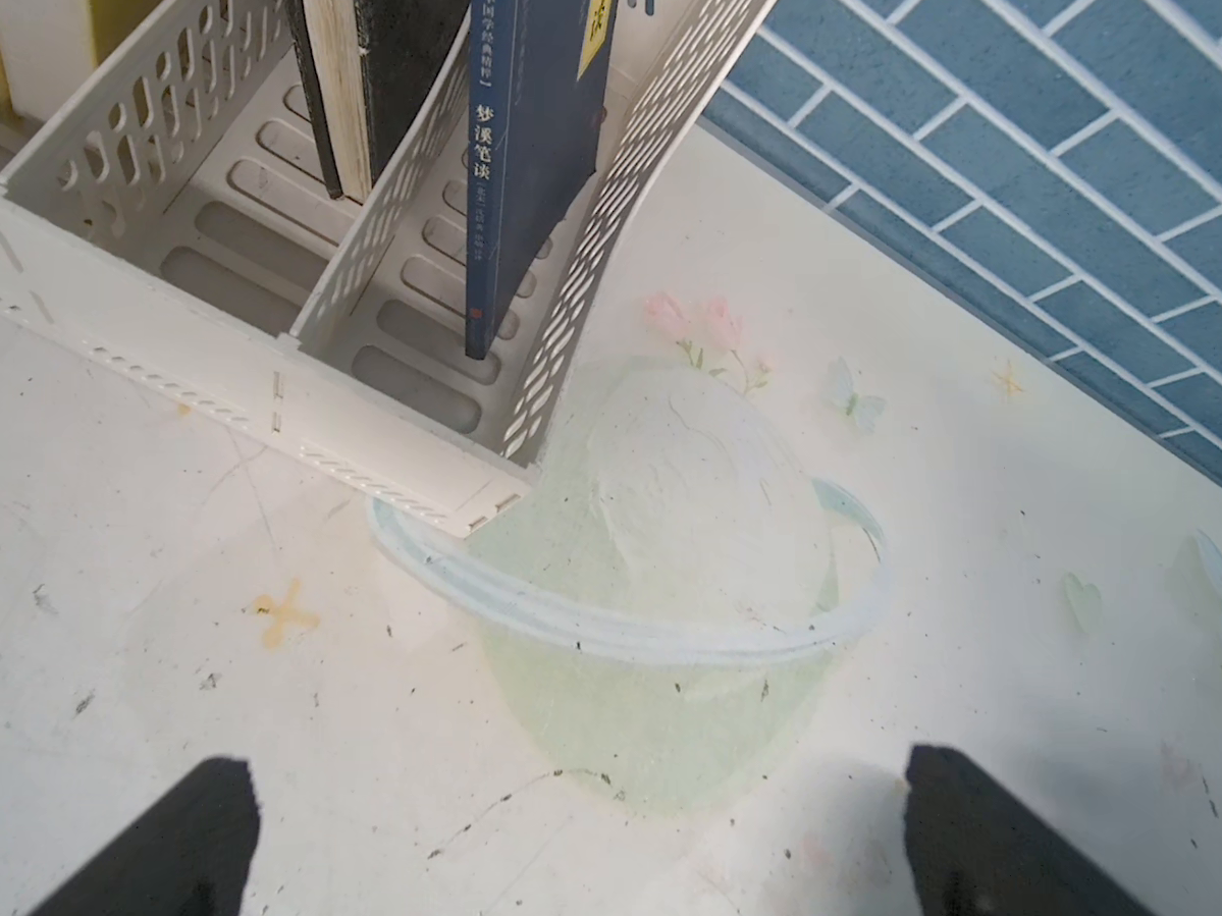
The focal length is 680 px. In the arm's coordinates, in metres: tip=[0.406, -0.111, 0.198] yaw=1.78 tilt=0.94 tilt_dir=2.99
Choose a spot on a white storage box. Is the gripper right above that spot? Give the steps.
White storage box: at (147, 226)
Spot straight below the gripper: (360, 708)
Gap right in the picture ≈ -0.099 m
Gap up in the picture ≈ 0.163 m
Picture right, in the arm's axes = (cos(yaw), sin(yaw)) = (cos(1.78), sin(1.78)) = (-0.208, 0.978)
Picture up, in the arm's axes = (-sin(yaw), cos(yaw)) = (-0.978, -0.208)
Move = gap right × picture right + gap up × picture up = -0.099 × (-0.208, 0.978) + 0.163 × (-0.978, -0.208) = (-0.139, -0.131) m
New position = tip + move = (0.406, -0.111) + (-0.139, -0.131) = (0.267, -0.242) m
Length of the move = √((-0.139)² + (-0.131)²) = 0.191 m
Lined up (within 0.02 m)? 0.191 ≥ 0.02, so no
